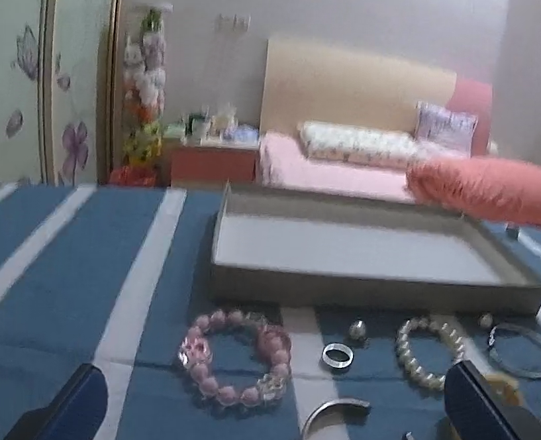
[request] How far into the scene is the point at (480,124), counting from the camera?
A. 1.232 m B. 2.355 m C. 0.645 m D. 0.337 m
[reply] B. 2.355 m
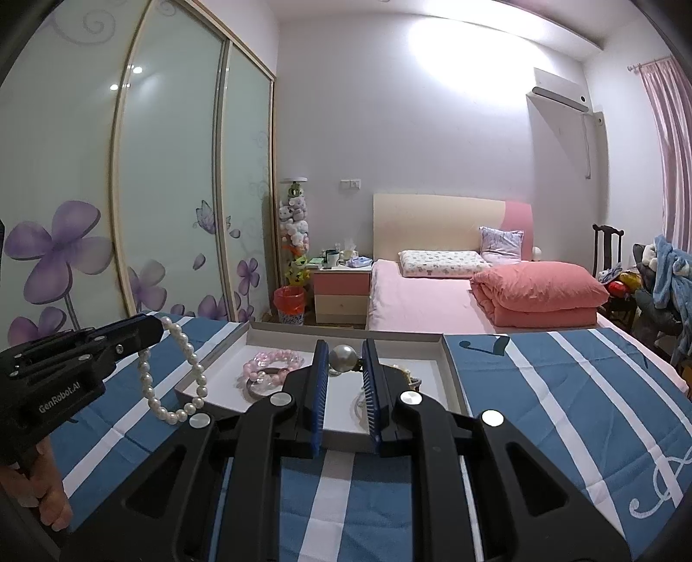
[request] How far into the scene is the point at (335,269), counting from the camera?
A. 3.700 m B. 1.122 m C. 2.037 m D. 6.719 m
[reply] C. 2.037 m
